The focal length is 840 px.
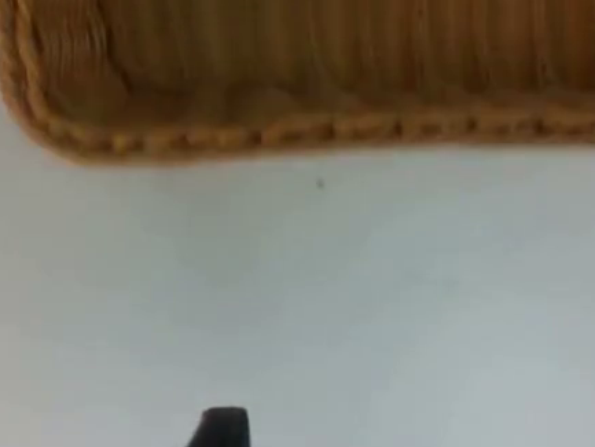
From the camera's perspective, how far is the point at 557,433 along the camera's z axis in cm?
36.5

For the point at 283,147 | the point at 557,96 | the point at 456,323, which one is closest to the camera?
the point at 283,147

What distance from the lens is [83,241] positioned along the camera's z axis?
0.358 metres

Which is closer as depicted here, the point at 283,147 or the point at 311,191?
the point at 283,147

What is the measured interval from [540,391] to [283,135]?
0.162m

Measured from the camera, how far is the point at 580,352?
1.208ft

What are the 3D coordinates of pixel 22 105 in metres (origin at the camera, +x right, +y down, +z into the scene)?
(-0.099, -0.042, 0.300)

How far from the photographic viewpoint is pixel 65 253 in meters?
0.357

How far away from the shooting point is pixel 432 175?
37.0 centimetres

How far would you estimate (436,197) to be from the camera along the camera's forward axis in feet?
1.211

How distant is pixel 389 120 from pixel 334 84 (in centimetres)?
5.5

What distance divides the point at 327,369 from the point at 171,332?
6.9 centimetres

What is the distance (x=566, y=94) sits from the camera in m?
0.346

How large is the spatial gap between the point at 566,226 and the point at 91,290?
207 mm

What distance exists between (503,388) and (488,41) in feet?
0.483

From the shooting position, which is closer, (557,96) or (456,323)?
(557,96)

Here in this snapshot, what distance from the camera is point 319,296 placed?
1.189 feet

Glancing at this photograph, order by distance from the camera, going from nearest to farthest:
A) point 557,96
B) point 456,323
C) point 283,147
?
point 283,147 < point 557,96 < point 456,323

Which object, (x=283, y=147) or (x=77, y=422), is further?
(x=77, y=422)

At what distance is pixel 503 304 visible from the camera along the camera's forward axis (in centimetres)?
36.8

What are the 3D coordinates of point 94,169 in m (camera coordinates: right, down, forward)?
(-0.088, -0.023, 0.360)

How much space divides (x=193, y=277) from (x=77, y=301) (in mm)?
50

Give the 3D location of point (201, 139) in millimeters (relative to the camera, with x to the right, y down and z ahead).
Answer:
(-35, -30, 302)
